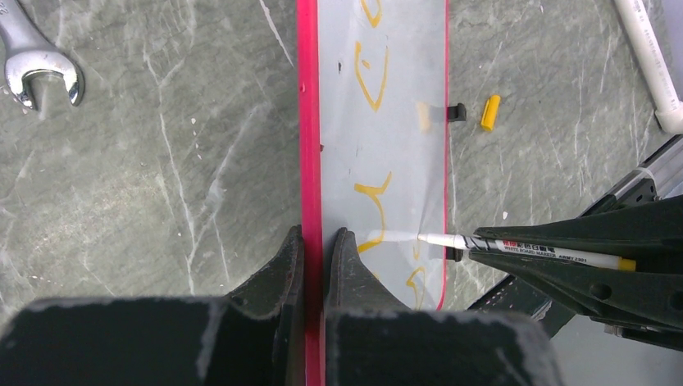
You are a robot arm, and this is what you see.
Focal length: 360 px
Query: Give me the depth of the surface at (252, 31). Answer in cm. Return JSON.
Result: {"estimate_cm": 30.7}
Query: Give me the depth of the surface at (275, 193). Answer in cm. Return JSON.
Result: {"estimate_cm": 32.4}
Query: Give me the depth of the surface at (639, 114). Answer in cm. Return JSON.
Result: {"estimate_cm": 54.1}
